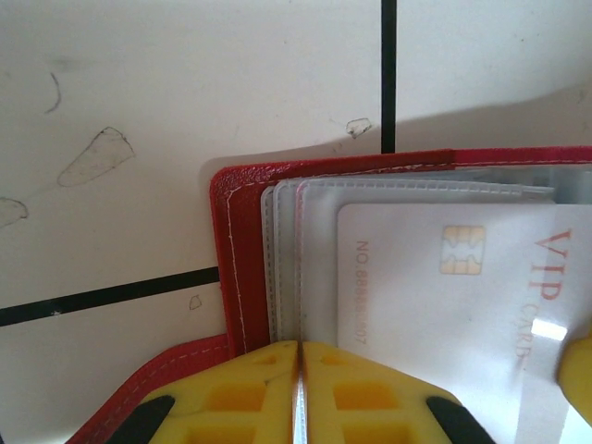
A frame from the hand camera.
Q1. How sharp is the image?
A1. Somewhat soft and grainy

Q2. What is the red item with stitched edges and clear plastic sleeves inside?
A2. A card holder or wallet

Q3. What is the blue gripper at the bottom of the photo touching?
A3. The gripper is yellow, not blue; it is at the clear plastic sleeves.

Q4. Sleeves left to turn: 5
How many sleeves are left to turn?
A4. There are 5 sleeves left to turn.

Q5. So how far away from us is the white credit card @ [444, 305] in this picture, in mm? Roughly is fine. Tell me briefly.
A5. 90mm or so.

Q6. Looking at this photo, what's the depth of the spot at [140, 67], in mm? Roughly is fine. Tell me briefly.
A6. 69mm.

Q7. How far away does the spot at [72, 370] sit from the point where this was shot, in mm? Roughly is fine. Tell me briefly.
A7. Somewhere near 82mm.

